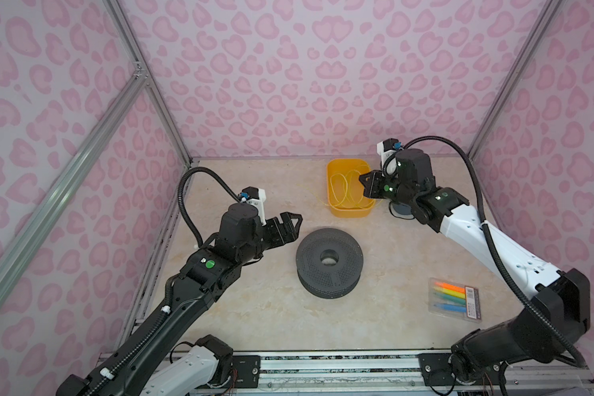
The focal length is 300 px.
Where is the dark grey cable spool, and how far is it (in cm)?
(329, 266), 86.2 cm
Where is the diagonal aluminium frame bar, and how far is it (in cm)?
(12, 250), 53.7 cm
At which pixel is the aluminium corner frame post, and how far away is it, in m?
(111, 1), 0.787 m
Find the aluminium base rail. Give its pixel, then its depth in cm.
(363, 368), 76.3 cm
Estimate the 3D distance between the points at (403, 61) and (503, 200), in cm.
62.0
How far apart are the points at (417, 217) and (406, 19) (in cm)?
61.8
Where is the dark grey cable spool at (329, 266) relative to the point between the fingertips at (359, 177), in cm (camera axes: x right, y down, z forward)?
-8.0, 25.6, 5.5
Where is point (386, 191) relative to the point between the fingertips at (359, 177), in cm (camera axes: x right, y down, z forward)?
4.5, 3.3, -11.8
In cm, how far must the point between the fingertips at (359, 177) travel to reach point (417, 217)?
23.9
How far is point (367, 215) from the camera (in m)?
1.04
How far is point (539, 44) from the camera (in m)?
0.88
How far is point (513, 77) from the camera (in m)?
0.97
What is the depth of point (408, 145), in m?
0.70
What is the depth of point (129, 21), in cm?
85.0
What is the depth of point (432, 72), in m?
0.99
